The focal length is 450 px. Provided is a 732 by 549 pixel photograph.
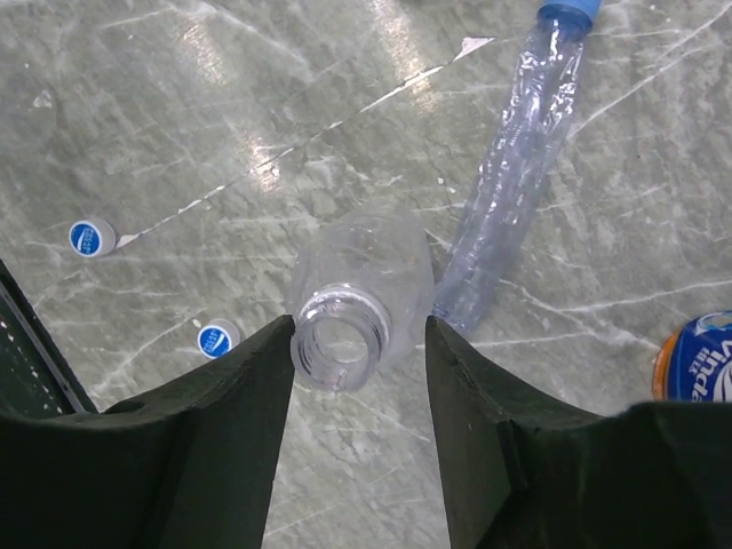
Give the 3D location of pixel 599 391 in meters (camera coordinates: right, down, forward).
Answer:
(0.172, 0.092, 0.342)

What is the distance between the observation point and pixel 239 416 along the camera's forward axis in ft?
0.296

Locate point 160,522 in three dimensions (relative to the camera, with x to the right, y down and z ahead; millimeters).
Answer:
(-31, 36, 64)

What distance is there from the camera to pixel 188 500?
0.068 m

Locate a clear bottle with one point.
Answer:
(366,263)

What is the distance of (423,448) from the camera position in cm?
37.1

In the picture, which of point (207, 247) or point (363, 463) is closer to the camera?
point (207, 247)

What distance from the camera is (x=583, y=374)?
340 mm

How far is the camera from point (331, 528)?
0.401 meters

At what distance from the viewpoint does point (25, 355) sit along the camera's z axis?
1.315 feet

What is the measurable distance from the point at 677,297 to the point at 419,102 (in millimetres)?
230

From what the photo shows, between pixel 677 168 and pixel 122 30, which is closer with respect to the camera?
pixel 677 168

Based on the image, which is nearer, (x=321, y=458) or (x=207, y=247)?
(x=207, y=247)

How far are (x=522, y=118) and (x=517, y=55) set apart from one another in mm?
40

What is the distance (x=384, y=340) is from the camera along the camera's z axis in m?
0.144

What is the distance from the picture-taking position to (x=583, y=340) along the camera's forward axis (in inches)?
13.15

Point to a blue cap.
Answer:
(569, 14)

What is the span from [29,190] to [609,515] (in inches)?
17.83

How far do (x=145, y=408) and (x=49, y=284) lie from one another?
0.390 meters
